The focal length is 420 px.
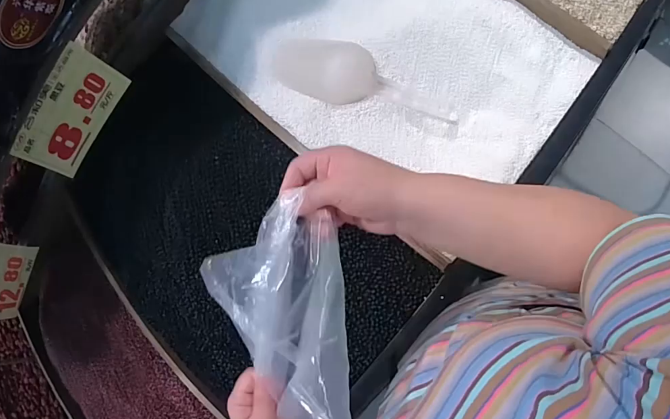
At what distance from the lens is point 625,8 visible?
1.570 ft

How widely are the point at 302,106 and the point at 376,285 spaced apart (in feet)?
0.92

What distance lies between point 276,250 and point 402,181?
118 mm

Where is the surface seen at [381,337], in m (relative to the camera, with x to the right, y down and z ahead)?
(0.059, 0.179, 0.559)

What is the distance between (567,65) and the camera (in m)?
0.52

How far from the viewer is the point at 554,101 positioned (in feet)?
1.71

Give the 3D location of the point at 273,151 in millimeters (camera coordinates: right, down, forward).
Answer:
(-94, -85, 620)

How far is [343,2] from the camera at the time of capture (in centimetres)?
61.9

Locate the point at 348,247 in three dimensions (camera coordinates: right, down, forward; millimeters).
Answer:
(19, 52, 584)

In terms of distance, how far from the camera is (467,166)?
1.815 feet

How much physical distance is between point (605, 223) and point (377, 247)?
1.067ft

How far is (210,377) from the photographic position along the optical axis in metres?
0.62

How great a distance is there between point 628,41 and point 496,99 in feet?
0.79

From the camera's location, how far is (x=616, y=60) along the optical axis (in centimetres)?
48.1

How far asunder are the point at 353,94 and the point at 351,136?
62 mm

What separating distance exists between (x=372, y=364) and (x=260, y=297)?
28.4cm

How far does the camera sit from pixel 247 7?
67.8cm

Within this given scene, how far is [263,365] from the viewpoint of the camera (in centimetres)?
36.7

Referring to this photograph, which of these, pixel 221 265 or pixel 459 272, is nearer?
pixel 221 265
